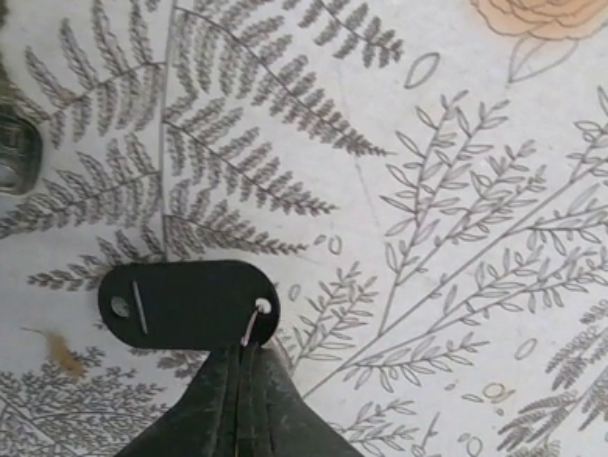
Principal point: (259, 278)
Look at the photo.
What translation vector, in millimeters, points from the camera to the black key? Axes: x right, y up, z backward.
(-18, -6, -168)
